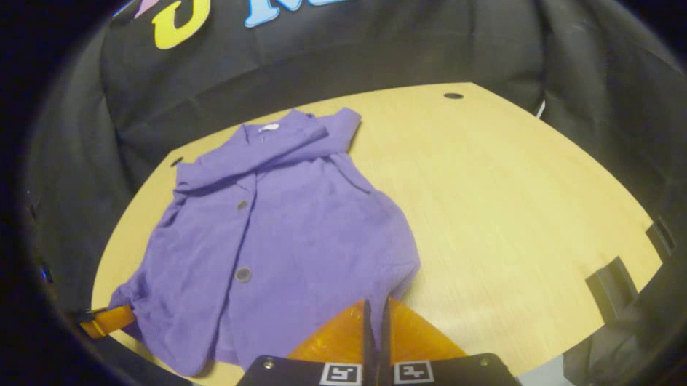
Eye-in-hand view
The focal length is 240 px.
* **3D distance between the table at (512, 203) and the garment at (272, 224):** 0.301 metres
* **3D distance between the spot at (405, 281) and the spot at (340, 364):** 0.130 metres
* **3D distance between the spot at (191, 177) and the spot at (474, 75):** 0.818 metres
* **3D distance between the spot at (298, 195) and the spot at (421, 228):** 0.170 metres
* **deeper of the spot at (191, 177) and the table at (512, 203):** the spot at (191, 177)
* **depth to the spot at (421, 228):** 0.240 metres
